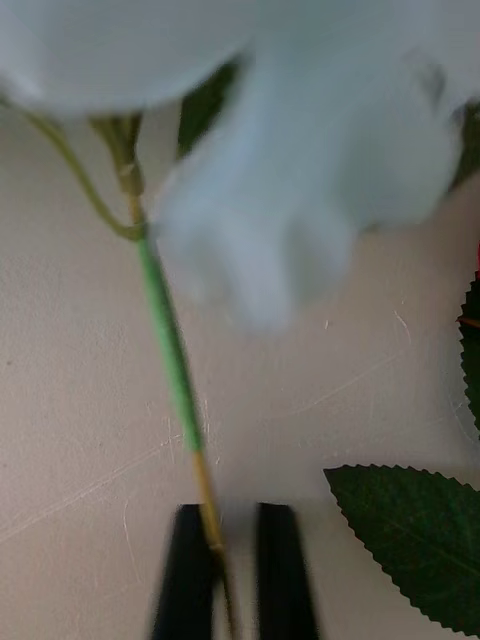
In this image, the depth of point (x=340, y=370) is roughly 0.11 m.
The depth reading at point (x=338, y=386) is 0.11 m.
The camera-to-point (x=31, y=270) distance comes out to 0.11 m.
